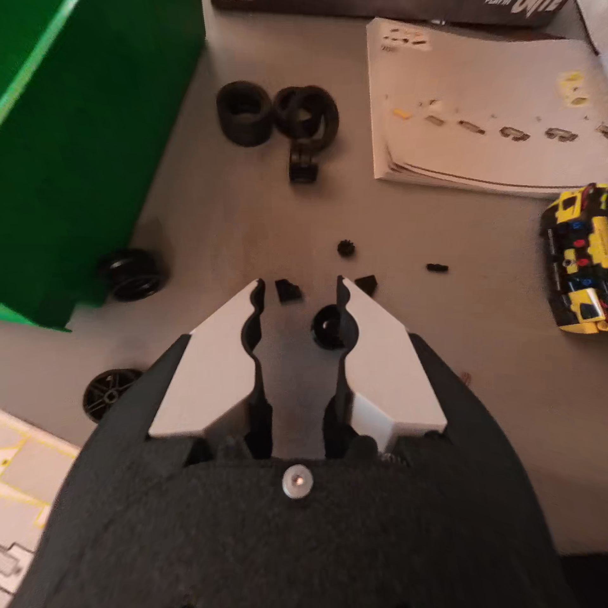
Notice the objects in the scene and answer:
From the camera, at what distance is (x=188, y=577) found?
0.127ft

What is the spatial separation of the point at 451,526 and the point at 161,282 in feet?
0.62

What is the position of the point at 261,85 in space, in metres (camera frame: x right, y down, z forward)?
(-0.039, -0.199, 0.233)

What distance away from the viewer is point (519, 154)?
9.62 inches

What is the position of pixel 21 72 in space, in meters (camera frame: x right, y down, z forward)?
(-0.098, -0.081, 0.089)

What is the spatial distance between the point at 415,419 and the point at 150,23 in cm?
24.2

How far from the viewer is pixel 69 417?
152 millimetres

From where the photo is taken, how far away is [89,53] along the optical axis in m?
0.11

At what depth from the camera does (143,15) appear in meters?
0.14

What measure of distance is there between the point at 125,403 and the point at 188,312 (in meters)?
0.11

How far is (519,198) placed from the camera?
23.8cm

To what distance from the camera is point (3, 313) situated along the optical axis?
0.11 meters

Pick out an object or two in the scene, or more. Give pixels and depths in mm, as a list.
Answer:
- gear (345,247): 198 mm
- green bin (82,148): 119 mm
- wheel (133,275): 149 mm
- pin (437,267): 205 mm

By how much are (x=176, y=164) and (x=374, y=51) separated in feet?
0.75

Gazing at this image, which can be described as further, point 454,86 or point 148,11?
point 454,86

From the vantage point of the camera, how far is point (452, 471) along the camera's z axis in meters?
0.06

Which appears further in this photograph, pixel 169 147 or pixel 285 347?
pixel 169 147

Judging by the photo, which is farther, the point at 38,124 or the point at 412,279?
the point at 412,279
